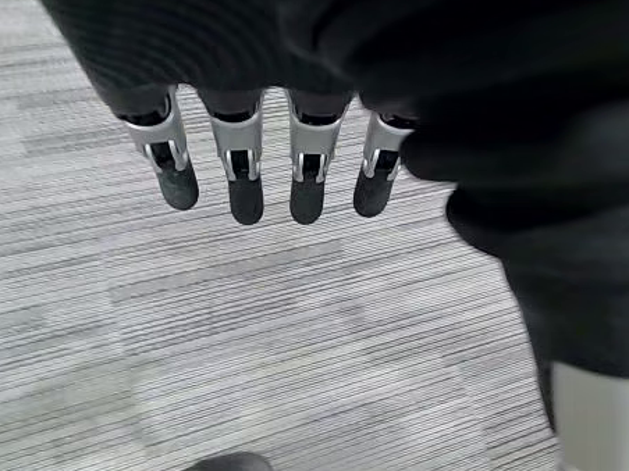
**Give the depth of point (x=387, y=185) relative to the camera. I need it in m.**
0.20

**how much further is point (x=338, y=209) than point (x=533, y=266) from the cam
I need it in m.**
0.57

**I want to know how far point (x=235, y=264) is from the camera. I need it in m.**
0.57

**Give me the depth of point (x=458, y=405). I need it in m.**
0.59

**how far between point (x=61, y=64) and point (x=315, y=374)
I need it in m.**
0.55

